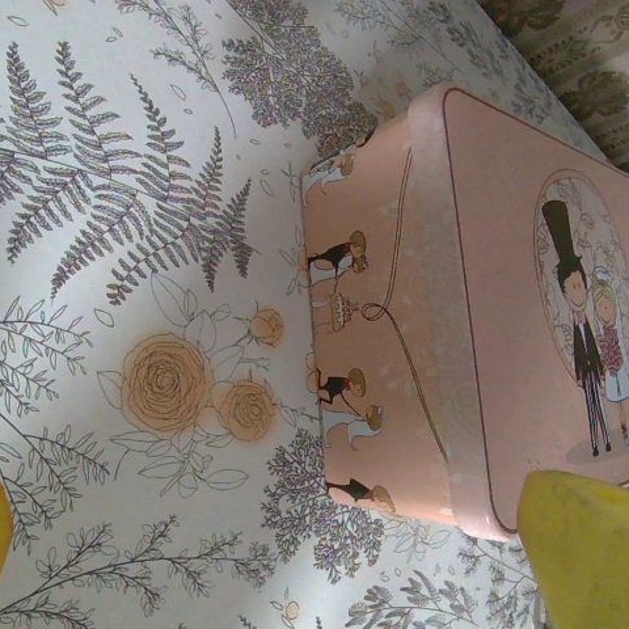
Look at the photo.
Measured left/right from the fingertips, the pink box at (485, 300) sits 9 centimeters right.
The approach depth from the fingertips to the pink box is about 11 centimeters.
